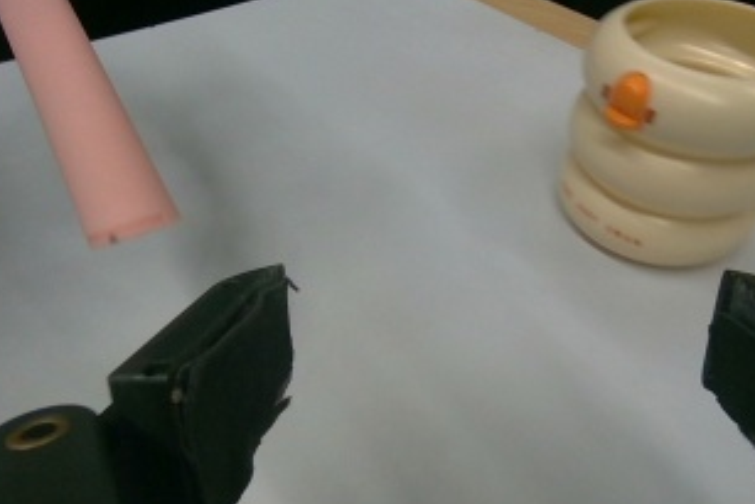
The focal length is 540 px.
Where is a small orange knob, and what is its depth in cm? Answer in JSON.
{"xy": [628, 114], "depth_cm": 21.2}
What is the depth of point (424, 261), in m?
0.265
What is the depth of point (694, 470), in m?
0.198
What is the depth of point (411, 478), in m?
0.193
